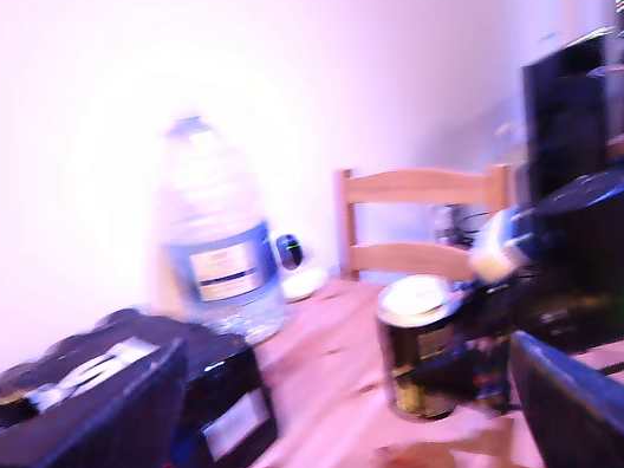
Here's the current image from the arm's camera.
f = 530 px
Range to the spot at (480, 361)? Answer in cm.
Roughly 38.8 centimeters.

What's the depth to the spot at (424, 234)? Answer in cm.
Roughly 144.2 centimeters.

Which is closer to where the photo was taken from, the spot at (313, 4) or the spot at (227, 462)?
The spot at (227, 462).

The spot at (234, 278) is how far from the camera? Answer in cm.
Roughly 73.1 centimeters.

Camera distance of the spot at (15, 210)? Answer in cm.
Roughly 63.8 centimeters.

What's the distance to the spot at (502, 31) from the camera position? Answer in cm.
Roughly 172.9 centimeters.

